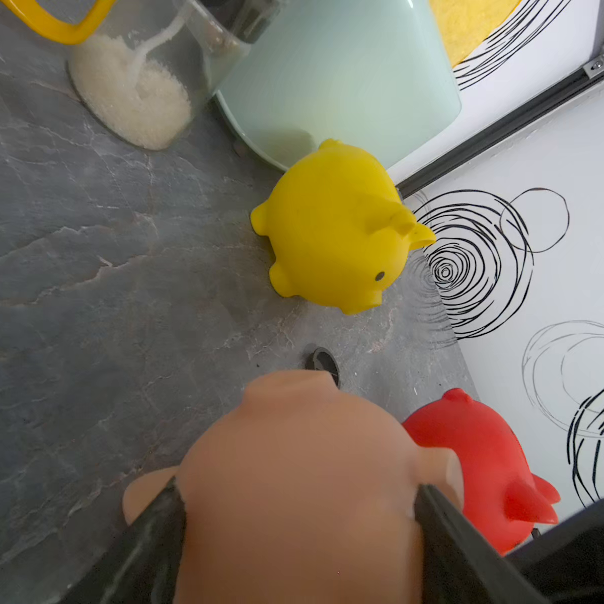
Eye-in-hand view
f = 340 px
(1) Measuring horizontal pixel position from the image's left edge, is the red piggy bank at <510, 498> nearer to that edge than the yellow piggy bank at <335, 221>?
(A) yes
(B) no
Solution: B
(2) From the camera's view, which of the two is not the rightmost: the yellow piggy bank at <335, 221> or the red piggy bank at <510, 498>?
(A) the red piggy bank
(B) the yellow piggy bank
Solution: B
